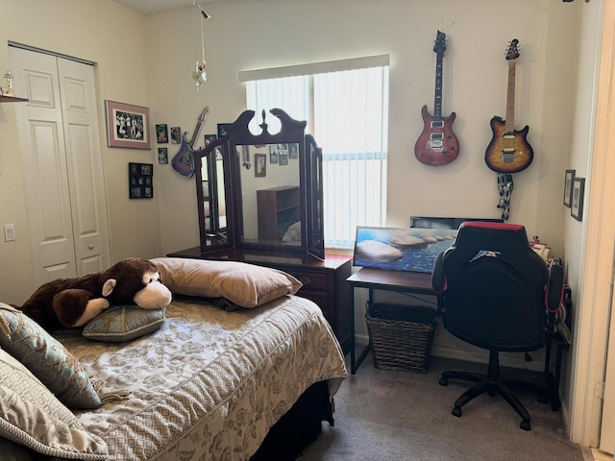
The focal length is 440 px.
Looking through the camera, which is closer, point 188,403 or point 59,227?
point 188,403

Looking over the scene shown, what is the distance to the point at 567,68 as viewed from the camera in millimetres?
2668

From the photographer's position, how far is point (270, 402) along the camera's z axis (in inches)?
67.9

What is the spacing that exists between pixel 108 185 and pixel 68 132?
1.67 ft

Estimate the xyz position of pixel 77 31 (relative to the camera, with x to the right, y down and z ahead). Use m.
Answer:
(-1.69, -1.47, 3.24)

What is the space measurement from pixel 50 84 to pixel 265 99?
1541 millimetres

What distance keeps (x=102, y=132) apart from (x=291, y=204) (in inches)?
65.0

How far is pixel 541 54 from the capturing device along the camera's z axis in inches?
107

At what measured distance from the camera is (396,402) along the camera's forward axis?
262 cm

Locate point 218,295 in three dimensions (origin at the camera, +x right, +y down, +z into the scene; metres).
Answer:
(-0.42, 0.31, 2.10)

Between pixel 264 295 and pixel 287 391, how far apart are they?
1.49 feet

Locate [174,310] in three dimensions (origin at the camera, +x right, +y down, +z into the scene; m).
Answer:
(-0.63, 0.38, 2.08)

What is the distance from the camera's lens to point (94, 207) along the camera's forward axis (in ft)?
11.4

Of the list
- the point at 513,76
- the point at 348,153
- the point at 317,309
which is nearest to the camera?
the point at 317,309

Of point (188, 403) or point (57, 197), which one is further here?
point (57, 197)

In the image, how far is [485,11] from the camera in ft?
9.24

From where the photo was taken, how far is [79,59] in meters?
3.28

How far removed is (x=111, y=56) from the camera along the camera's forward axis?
11.7 ft

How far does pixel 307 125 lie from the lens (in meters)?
3.30

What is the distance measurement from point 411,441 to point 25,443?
183 centimetres

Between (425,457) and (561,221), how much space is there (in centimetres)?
171

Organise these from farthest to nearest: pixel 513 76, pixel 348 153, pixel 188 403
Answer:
pixel 348 153
pixel 513 76
pixel 188 403

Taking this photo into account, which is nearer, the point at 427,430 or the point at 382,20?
the point at 427,430
